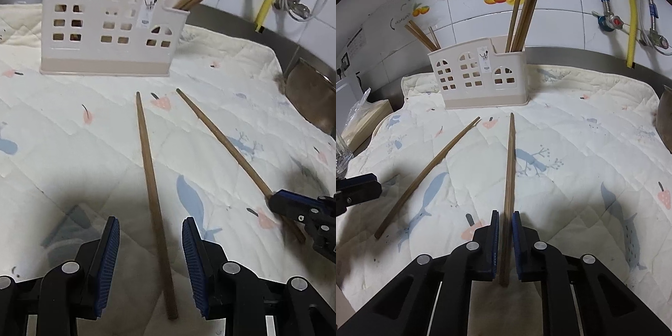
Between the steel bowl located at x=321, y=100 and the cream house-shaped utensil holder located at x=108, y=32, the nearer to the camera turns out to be the cream house-shaped utensil holder.
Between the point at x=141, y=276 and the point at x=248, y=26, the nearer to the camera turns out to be the point at x=141, y=276.
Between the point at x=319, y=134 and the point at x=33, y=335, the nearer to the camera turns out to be the point at x=33, y=335.
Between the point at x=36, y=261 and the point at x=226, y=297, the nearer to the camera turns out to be the point at x=226, y=297.
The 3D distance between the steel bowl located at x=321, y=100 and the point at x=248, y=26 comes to 23.2 centimetres.
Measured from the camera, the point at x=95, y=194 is 16.7 centimetres away.
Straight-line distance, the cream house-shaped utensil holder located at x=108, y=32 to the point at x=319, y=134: 40.8 centimetres.
